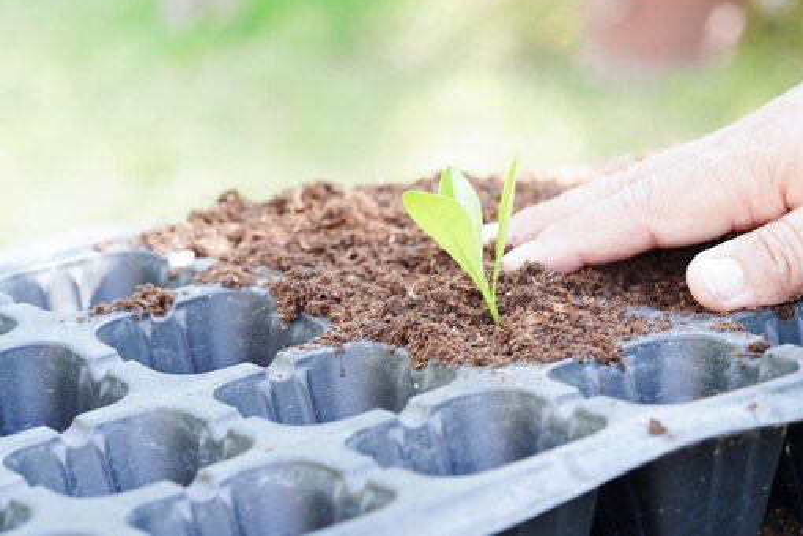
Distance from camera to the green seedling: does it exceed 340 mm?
Yes

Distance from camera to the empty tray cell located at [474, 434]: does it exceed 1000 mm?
No

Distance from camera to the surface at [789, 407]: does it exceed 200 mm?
Yes

